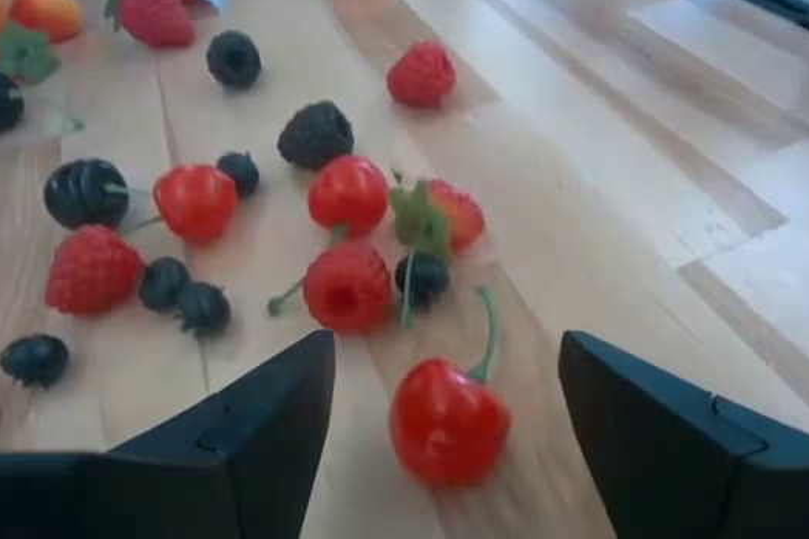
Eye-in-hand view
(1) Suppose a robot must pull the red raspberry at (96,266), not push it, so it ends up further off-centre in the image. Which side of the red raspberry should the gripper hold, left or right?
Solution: left
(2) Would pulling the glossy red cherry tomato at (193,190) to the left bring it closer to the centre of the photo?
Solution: no
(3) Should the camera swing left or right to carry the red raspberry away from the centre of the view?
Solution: right
